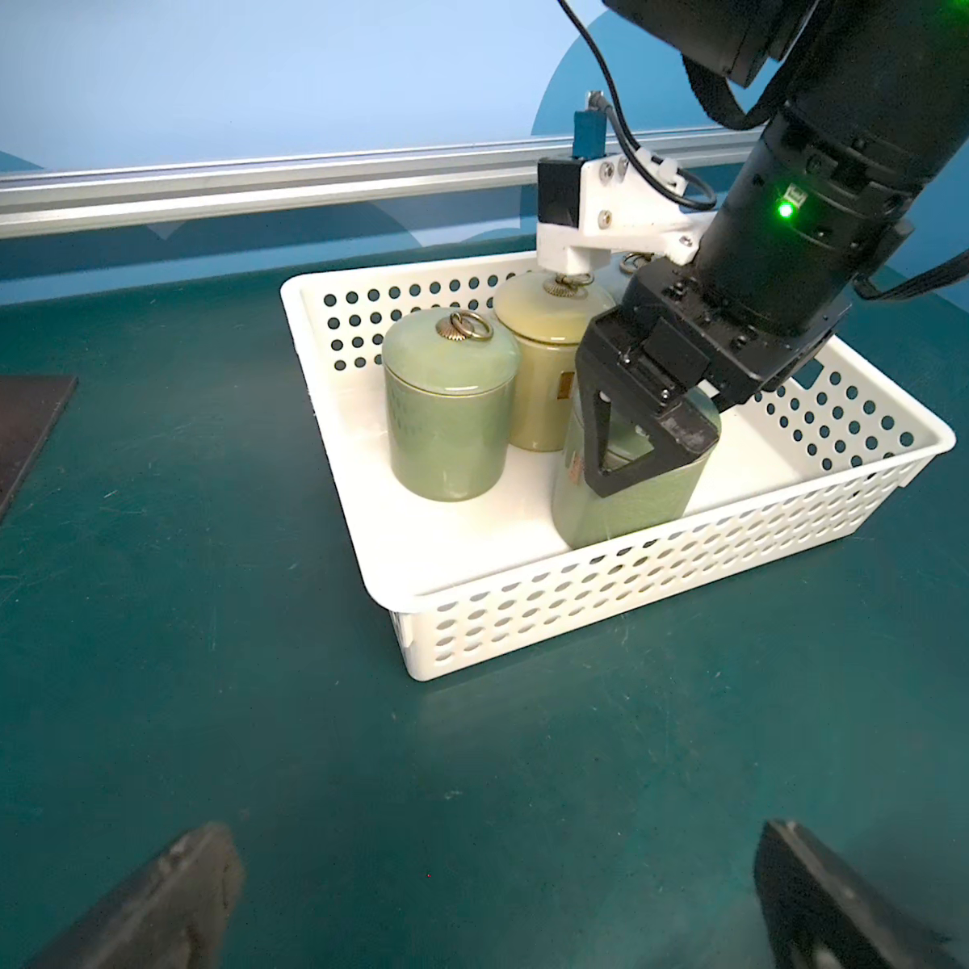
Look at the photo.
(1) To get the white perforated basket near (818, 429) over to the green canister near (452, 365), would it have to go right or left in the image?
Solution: left
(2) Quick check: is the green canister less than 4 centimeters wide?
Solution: no
